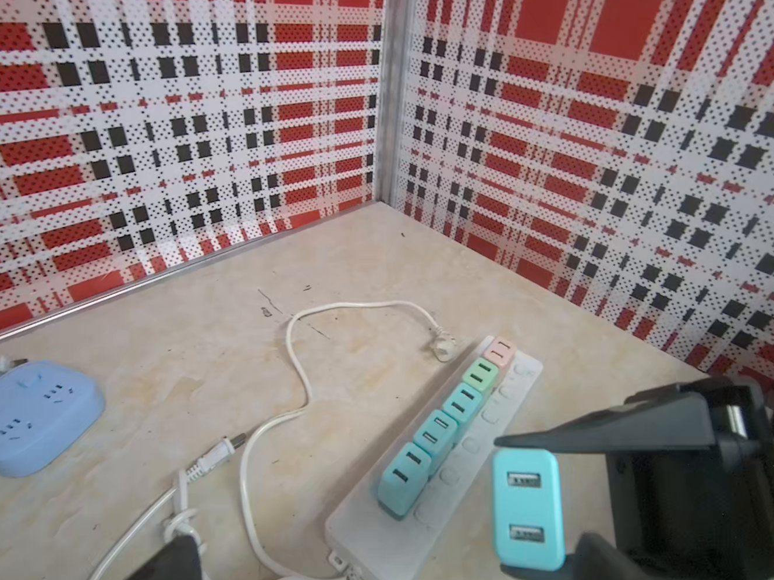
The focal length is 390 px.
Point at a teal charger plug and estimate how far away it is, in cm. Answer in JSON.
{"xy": [526, 470], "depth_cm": 15.4}
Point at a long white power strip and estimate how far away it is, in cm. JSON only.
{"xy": [387, 545], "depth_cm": 30.8}
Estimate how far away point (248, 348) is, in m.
0.491
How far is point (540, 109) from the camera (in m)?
0.609
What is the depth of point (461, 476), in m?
0.358
